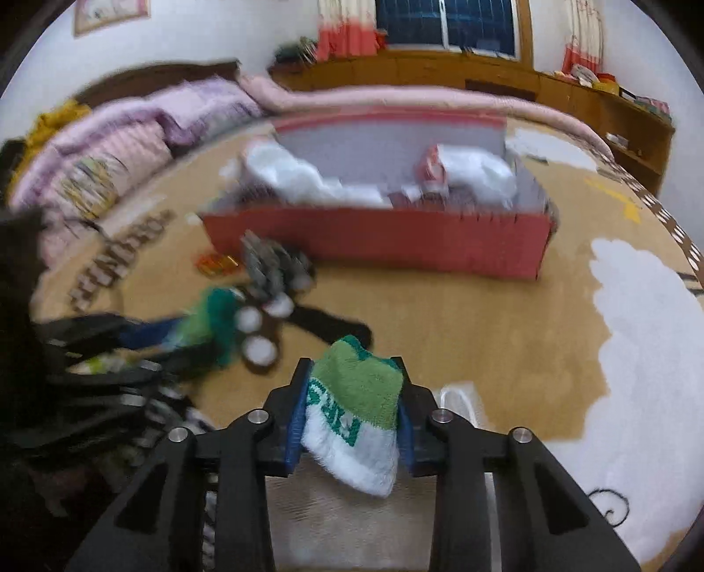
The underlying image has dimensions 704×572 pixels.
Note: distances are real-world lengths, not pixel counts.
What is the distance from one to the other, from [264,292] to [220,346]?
0.048m

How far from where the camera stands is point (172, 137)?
0.685m

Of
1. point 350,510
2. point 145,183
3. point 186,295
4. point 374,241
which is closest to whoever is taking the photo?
point 350,510

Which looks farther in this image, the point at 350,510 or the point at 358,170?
the point at 358,170

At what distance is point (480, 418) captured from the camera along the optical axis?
0.351 ft

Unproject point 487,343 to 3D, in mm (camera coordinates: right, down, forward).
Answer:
(74, 26, 133)

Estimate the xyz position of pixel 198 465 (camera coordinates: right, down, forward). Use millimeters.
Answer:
(-45, 50, 58)

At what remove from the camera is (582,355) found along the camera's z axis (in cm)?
11.3

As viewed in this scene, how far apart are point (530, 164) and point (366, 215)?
0.364m

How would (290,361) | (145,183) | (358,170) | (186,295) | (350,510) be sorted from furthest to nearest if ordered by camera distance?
(145,183) → (358,170) → (186,295) → (290,361) → (350,510)

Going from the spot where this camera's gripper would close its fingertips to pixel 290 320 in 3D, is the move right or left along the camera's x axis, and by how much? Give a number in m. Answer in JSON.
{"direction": "left", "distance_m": 0.041}

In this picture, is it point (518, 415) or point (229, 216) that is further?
point (229, 216)

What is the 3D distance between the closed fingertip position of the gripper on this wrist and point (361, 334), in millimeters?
28

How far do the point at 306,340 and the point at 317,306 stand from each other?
0.084 feet

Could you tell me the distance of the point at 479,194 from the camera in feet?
0.691

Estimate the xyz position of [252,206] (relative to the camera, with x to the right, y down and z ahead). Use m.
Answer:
(-0.079, -0.071, 0.196)

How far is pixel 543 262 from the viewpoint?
0.170 m

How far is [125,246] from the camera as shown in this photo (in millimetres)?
319

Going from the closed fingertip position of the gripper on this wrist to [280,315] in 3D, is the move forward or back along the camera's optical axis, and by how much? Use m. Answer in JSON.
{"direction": "forward", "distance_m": 0.042}

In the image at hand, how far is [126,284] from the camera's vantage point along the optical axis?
9.28 inches

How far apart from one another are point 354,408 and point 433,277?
111 millimetres

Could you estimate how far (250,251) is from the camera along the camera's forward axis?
0.169 m

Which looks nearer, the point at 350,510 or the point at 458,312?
the point at 350,510

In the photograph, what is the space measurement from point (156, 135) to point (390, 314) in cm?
98.9

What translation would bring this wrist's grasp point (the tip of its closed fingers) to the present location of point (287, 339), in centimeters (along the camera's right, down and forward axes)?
(-4.0, -1.1, 2.8)

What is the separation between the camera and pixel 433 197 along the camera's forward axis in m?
0.163

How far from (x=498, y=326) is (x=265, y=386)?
135mm
